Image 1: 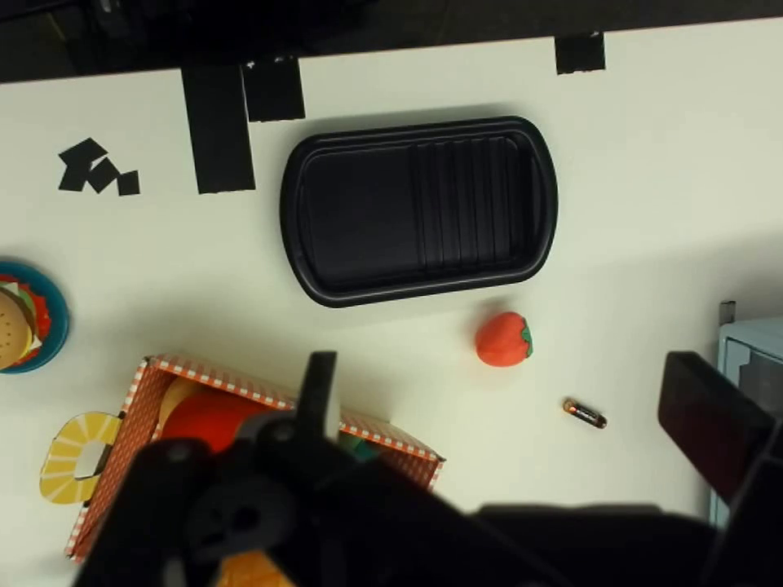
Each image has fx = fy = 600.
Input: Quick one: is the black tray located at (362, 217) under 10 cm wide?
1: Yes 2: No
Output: 2
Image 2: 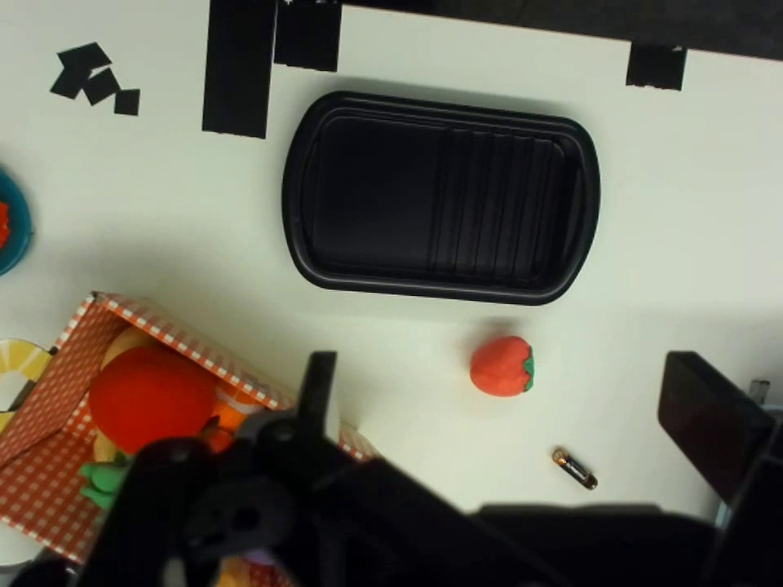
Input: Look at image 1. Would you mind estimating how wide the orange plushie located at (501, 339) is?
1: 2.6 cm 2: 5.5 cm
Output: 2
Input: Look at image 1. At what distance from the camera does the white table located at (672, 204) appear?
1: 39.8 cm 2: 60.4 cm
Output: 2
